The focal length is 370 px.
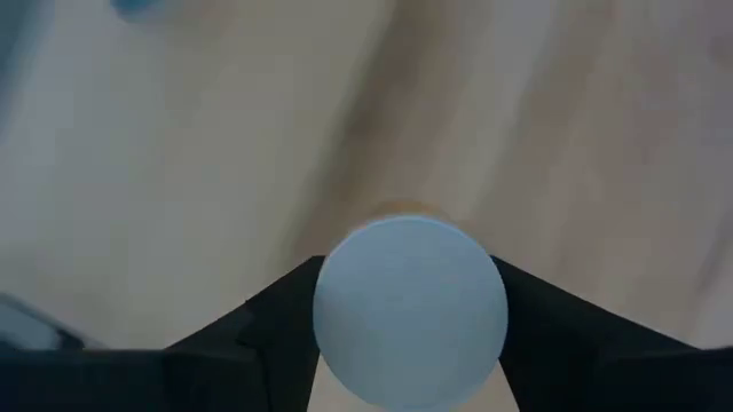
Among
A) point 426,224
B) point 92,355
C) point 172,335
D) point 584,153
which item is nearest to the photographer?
point 92,355

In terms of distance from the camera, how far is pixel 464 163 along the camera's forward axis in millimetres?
317

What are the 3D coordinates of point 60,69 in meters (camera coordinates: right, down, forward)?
(-0.174, -0.079, 0.206)

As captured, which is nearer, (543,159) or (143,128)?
(143,128)

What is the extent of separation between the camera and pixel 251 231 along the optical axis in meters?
0.189

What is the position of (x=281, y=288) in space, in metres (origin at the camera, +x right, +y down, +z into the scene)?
(-0.020, 0.018, 0.083)

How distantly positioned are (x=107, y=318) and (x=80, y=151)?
93 millimetres

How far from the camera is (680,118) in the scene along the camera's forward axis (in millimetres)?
295

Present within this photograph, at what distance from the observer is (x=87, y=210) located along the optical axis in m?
0.202

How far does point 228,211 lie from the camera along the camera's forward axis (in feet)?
0.625

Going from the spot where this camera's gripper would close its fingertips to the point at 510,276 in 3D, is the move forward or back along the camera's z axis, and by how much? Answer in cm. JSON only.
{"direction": "back", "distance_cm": 1.9}

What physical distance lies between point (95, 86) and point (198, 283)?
4.89 inches

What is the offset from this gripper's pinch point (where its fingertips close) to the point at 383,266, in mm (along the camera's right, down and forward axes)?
(-7, -7, -28)

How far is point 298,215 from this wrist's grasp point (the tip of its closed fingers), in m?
0.091

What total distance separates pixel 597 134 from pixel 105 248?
356 mm

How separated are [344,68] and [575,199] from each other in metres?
0.227

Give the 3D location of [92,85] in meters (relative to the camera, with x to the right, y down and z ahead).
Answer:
(-0.154, -0.069, 0.203)

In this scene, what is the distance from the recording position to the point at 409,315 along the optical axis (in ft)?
0.266

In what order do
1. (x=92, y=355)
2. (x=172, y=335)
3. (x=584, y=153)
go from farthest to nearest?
(x=584, y=153) > (x=172, y=335) > (x=92, y=355)

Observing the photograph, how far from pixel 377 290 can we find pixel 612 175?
0.977 ft

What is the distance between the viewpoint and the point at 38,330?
20.4 cm

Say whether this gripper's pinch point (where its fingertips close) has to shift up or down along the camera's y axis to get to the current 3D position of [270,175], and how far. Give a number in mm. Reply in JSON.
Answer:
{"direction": "up", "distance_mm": 36}

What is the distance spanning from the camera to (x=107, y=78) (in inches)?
7.95

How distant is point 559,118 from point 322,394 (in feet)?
1.028

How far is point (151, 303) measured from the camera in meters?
0.194

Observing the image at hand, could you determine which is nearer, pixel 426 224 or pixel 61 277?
pixel 426 224

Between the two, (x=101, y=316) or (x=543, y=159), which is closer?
(x=101, y=316)
